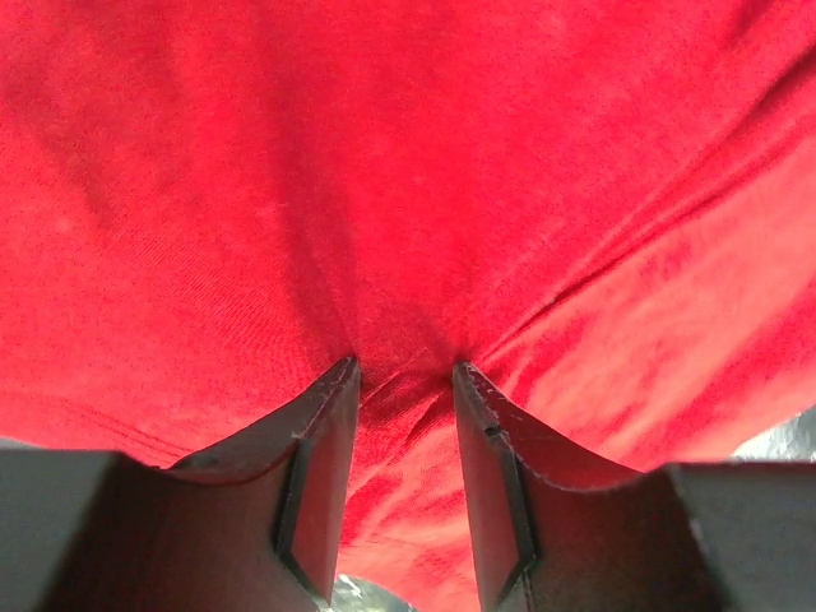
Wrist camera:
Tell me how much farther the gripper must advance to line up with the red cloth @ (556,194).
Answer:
25mm in the pointing direction.
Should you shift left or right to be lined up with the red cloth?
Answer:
The red cloth? right.
